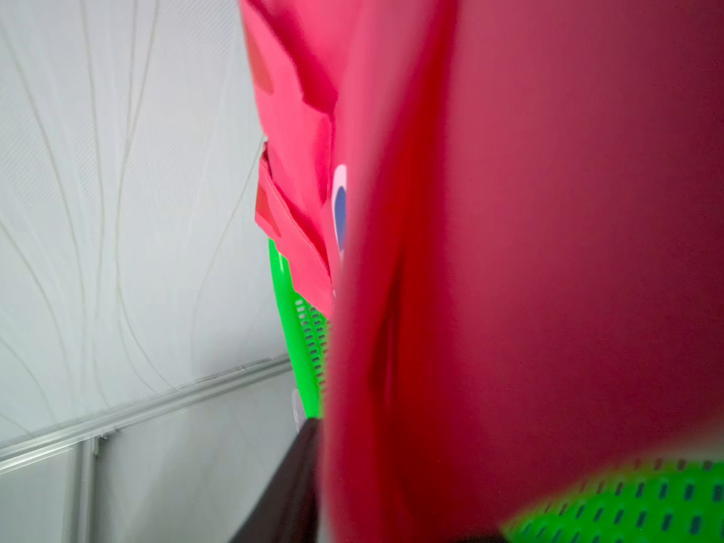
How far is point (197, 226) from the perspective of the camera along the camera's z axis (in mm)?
377

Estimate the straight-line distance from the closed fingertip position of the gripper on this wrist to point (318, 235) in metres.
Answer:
0.10

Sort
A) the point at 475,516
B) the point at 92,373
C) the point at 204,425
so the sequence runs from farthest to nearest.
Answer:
1. the point at 204,425
2. the point at 92,373
3. the point at 475,516

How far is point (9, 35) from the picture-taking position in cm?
20.1

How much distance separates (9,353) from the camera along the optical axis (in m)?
0.38

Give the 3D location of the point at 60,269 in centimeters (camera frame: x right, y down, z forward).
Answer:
(-34.0, -0.3, 33.2)

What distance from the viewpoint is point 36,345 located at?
0.39 meters

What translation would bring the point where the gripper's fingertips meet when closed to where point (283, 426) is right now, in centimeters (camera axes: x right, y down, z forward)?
(-16.2, 25.3, 54.0)

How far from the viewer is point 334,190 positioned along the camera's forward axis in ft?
0.38

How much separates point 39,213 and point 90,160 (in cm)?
7.4

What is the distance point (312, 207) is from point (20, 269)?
0.38 m

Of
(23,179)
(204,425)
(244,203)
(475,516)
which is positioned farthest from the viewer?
(204,425)

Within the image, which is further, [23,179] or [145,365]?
[145,365]

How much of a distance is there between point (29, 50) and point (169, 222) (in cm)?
17.2

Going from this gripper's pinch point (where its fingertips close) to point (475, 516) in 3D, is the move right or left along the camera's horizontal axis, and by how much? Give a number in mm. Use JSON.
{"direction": "right", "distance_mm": 24}

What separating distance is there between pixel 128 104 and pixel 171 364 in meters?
0.44

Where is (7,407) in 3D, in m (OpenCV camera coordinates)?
(-0.520, 0.185, 0.434)

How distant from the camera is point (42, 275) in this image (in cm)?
32.8

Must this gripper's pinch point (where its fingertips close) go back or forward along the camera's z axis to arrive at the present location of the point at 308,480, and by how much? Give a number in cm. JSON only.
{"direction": "back", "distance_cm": 2.1}

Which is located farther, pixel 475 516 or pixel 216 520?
pixel 216 520

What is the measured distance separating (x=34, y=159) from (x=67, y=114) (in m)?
0.05

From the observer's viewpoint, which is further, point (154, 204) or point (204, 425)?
point (204, 425)

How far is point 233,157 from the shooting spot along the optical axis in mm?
338

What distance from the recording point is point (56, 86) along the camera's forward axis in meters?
0.23

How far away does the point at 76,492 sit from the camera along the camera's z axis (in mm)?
477

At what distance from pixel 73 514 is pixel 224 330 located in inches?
12.80

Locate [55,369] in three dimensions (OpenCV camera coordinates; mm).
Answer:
(-446, 133, 432)
